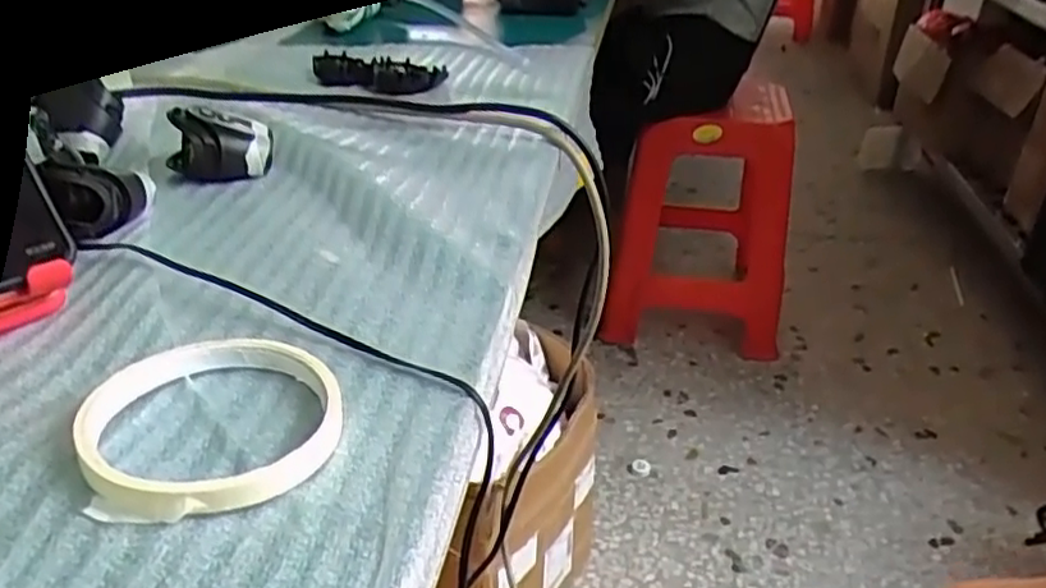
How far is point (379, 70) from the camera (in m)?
0.643
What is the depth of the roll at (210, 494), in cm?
28.2
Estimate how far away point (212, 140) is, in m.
0.459
